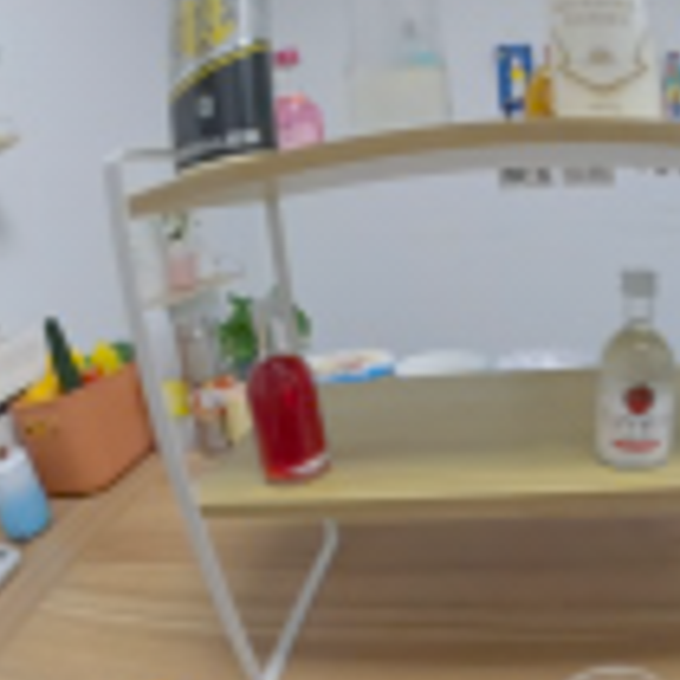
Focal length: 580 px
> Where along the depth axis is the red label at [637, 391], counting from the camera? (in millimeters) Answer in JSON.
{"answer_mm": 237}
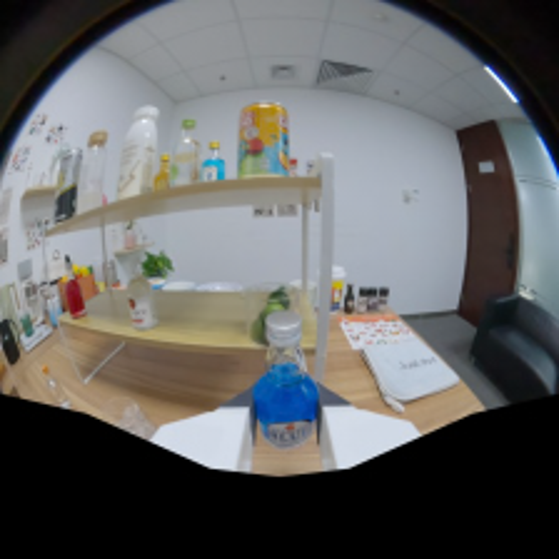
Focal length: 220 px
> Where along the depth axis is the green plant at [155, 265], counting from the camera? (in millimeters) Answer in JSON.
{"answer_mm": 1364}
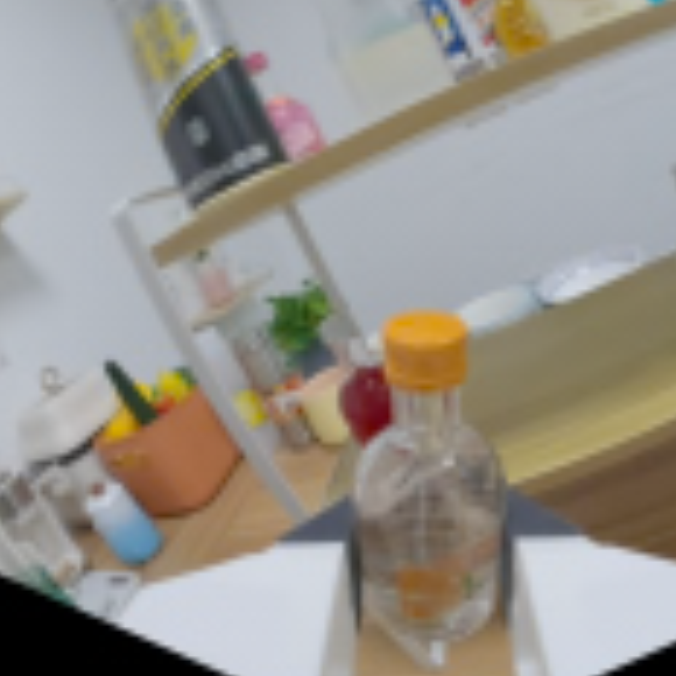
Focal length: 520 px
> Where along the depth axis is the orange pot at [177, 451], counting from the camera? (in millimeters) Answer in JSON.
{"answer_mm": 702}
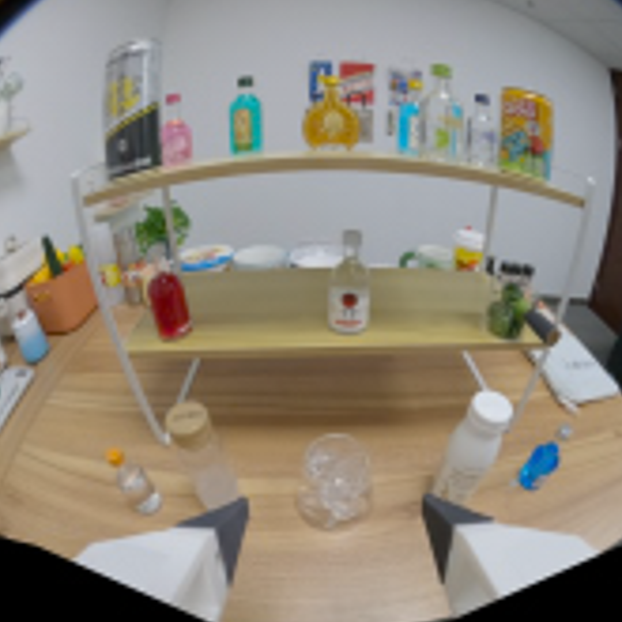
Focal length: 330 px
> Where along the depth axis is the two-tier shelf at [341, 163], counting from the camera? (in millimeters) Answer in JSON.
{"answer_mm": 226}
